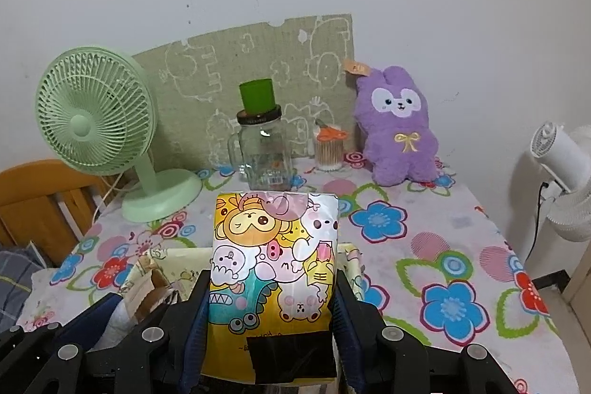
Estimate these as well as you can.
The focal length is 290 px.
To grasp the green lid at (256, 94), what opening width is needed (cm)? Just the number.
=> 4.8
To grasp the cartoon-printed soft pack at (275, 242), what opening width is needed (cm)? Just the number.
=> 4.3
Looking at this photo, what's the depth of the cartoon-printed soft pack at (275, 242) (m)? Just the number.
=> 0.107
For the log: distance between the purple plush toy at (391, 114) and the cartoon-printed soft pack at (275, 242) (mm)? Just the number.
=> 416
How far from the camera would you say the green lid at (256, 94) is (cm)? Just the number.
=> 41.6
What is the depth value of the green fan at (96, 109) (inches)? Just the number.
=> 13.3
